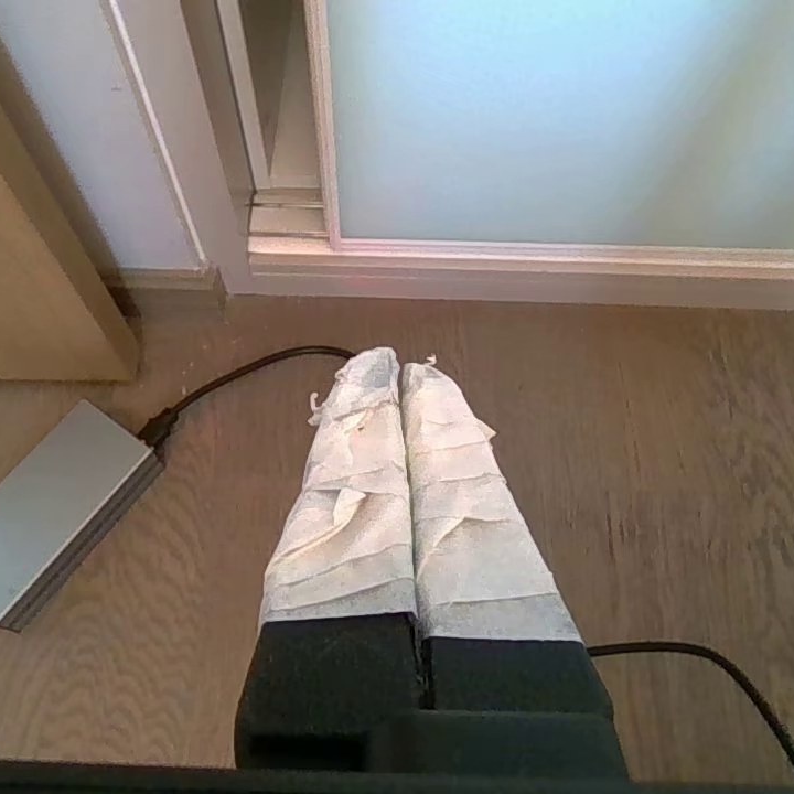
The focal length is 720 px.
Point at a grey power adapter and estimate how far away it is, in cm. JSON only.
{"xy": [27, 536], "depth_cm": 67.1}
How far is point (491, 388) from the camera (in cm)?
78.5
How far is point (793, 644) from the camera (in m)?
0.665
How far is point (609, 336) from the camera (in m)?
0.803
